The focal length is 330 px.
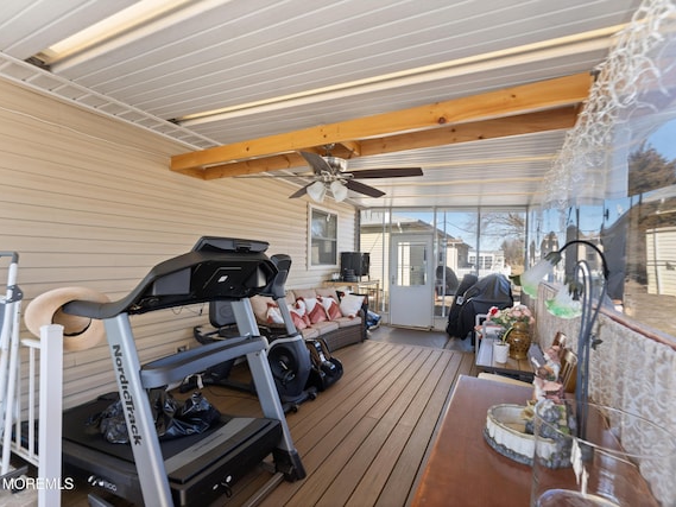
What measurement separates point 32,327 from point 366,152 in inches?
123

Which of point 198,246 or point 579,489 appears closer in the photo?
point 579,489

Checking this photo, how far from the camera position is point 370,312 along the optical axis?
26.0 feet

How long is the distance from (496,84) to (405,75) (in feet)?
2.29

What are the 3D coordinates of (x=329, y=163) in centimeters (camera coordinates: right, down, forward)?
(-9, -92, 334)

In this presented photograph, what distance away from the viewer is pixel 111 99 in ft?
9.59

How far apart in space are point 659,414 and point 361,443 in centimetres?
224

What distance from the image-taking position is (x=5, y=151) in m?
2.65

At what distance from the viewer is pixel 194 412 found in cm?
246

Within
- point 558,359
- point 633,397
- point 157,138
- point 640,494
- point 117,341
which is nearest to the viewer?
point 640,494

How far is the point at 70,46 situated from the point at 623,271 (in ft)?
12.1

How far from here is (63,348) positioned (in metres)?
2.04

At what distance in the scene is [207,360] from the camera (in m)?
1.90

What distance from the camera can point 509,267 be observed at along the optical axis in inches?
299

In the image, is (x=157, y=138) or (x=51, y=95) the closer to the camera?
(x=51, y=95)

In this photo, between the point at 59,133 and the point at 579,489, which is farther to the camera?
the point at 59,133

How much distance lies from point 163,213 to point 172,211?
128 mm

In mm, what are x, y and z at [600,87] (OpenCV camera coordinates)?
(1486, -942, 1871)

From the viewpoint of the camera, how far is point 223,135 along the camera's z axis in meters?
3.86

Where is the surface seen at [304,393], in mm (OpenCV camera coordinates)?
(-371, 1554, 3638)

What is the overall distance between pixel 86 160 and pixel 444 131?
3.49 m

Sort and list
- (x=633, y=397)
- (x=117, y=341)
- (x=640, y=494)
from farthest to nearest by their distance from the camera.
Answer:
(x=117, y=341), (x=633, y=397), (x=640, y=494)

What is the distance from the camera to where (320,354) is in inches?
159
